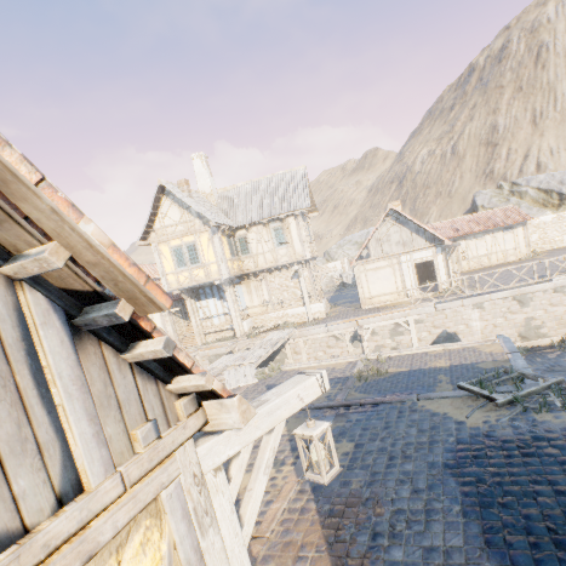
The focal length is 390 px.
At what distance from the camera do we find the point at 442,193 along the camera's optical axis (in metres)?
70.3

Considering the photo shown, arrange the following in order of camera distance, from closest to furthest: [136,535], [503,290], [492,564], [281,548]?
[136,535], [492,564], [281,548], [503,290]

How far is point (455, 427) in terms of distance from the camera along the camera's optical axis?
24.3ft

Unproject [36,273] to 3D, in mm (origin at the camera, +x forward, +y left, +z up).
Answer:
(1732, 1036, 31)

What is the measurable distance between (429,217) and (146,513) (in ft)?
238

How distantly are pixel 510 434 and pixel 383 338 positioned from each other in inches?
587

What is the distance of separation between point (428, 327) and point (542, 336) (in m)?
5.92

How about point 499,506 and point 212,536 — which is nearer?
point 212,536

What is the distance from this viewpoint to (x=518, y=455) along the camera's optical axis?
6006 mm

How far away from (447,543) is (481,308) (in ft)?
59.0

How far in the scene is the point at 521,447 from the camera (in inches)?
243

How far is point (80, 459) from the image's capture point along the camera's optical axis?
1828 millimetres

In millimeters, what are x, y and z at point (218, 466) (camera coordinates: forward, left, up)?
(2657, 445, -1296)

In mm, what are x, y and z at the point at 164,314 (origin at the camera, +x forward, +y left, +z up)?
(26356, 7806, -2219)

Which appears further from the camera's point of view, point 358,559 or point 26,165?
point 358,559

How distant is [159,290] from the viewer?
78.1 inches

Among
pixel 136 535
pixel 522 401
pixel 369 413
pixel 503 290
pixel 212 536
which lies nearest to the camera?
pixel 136 535

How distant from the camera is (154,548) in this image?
2068 millimetres

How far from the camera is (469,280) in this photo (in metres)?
26.4

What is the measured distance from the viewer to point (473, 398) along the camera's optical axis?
849cm

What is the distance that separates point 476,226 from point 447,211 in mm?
36511

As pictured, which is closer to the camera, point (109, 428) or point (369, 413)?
point (109, 428)

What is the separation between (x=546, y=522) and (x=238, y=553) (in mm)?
4292
